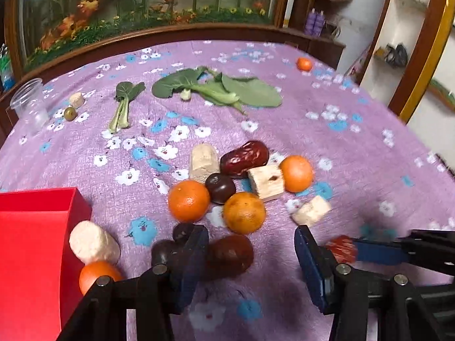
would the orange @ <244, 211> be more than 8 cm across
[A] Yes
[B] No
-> [B] No
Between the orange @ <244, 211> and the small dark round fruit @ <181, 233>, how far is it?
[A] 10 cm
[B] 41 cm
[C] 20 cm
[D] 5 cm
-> [D] 5 cm
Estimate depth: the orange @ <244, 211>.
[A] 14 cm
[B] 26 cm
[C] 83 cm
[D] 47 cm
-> [A] 14 cm
